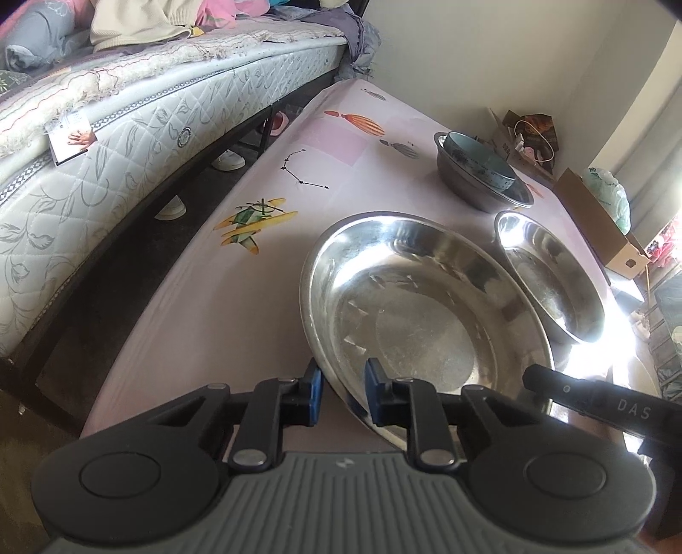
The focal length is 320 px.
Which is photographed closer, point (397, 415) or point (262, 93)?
point (397, 415)

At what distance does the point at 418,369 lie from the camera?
7.32 inches

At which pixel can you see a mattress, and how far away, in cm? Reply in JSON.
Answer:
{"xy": [128, 140], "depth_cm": 35.7}

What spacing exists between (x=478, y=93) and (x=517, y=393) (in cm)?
194.0

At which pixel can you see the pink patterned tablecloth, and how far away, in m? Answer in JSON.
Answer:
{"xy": [213, 307], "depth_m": 0.182}

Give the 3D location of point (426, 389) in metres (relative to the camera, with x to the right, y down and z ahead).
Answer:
(0.026, 0.031, 0.095)

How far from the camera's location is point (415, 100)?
164.5cm

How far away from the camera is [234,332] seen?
0.583 feet

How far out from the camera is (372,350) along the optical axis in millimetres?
183

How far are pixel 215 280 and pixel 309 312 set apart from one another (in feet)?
0.266

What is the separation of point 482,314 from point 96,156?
49.0 centimetres

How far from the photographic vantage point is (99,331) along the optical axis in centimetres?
56.0

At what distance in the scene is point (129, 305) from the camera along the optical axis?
62.5 centimetres

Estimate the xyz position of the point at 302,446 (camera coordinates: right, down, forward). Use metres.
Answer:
(-0.022, 0.080, 0.149)

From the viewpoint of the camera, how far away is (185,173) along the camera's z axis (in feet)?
1.860

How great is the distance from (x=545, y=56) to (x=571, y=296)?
1.840 m

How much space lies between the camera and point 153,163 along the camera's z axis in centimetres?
45.5

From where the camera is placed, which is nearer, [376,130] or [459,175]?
[459,175]

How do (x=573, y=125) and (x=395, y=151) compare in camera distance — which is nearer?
(x=395, y=151)
